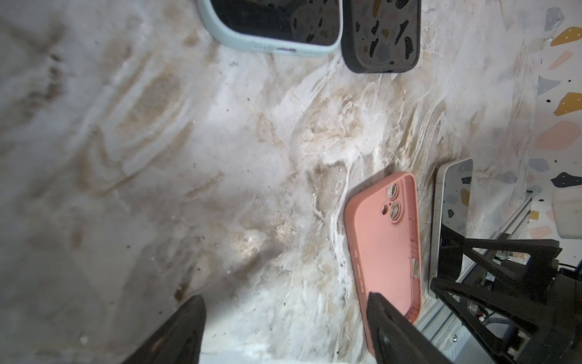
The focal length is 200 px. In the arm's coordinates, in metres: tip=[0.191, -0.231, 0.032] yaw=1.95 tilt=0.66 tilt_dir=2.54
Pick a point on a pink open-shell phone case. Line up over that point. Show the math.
Pink open-shell phone case: pixel (382, 231)
Where the gripper would land: (260, 283)
Offset right in the image ~ 0.108 m
Offset up in the image ~ 0.011 m
Image right, in the arm's axes = (cos(yaw), sin(yaw)) = (cos(1.95), sin(1.95)) = (-0.370, 0.929)
Image up, in the arm's axes = (-sin(yaw), cos(yaw)) = (-0.929, -0.370)
Move = offset right * image right + offset up * image up = 0.108 * (-0.370, 0.929) + 0.011 * (-0.929, -0.370) = (-0.050, 0.096) m
Goal = tip + move = (0.191, -0.231) + (-0.050, 0.096) = (0.141, -0.135) m
Length of the move = sqrt((-0.050)**2 + 0.096**2) = 0.108 m
Lined up to begin with (within 0.02 m)? 0.108 >= 0.02, so no
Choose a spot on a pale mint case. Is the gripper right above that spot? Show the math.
Pale mint case: pixel (245, 42)
Where the gripper would land: (260, 283)
Offset right in the image ~ -0.011 m
Offset up in the image ~ 0.110 m
Image right, in the arm's axes = (cos(yaw), sin(yaw)) = (cos(1.95), sin(1.95)) = (-0.370, 0.929)
Image up, in the arm's axes = (-sin(yaw), cos(yaw)) = (-0.929, -0.370)
Move = offset right * image right + offset up * image up = -0.011 * (-0.370, 0.929) + 0.110 * (-0.929, -0.370) = (-0.098, -0.051) m
Goal = tip + move = (0.191, -0.231) + (-0.098, -0.051) = (0.093, -0.282) m
Length of the move = sqrt((-0.098)**2 + (-0.051)**2) = 0.110 m
Lined up (within 0.02 m)? 0.110 >= 0.02, so no
